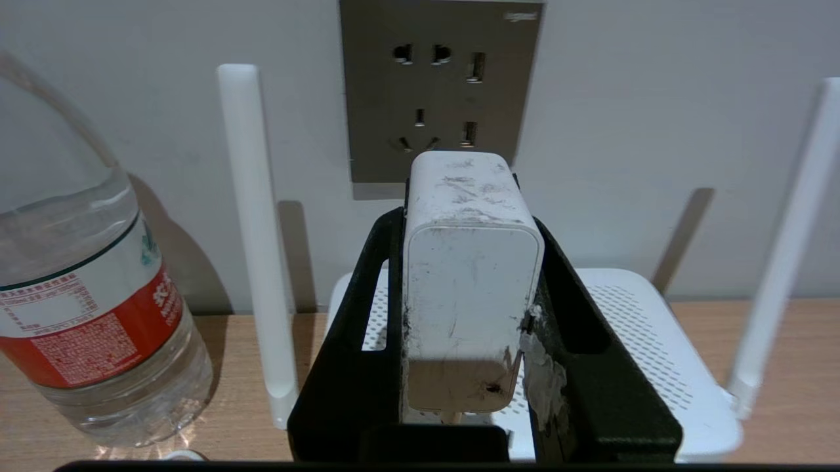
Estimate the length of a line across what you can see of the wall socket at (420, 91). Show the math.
Real size ~ 8.7 cm
Endpoints: (345, 91), (526, 91)
Size in pixels = 526 - 345 = 181 px
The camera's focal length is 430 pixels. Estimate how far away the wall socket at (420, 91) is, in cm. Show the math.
Distance from the camera = focal length * real size / size in pixels = 430 * 8.7 / 181 = 20.7 cm
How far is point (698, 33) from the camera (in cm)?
20.8
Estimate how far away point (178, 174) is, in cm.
22.8
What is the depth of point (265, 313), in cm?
18.7
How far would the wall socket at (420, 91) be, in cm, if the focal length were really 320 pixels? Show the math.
Distance from the camera = focal length * real size / size in pixels = 320 * 8.7 / 181 = 15.4 cm
